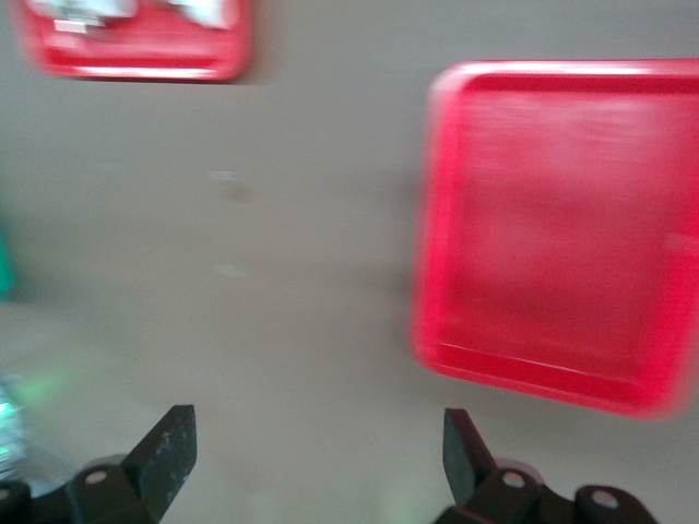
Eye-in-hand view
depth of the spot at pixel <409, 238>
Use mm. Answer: About 489 mm.
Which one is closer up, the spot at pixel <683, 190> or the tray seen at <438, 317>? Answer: Should be the spot at pixel <683, 190>.
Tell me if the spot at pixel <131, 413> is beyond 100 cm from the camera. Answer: nope
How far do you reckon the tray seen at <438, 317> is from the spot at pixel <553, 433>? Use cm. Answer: Around 19.7 cm, point to point.
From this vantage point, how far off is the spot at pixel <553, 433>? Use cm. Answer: Somewhere near 49.9 cm.
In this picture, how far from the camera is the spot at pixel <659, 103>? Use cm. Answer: Somewhere near 36.6 cm.
